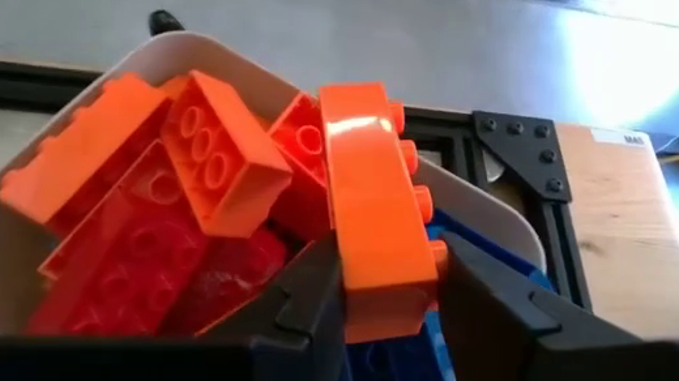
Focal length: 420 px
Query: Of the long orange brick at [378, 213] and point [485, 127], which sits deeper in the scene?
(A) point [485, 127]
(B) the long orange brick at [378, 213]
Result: A
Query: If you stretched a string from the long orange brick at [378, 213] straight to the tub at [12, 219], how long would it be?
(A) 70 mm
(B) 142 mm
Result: B
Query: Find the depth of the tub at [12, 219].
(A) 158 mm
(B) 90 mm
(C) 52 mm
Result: A
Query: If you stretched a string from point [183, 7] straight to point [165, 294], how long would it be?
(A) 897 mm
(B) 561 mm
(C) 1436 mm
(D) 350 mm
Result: C
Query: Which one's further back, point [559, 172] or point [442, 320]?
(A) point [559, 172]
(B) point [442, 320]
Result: A
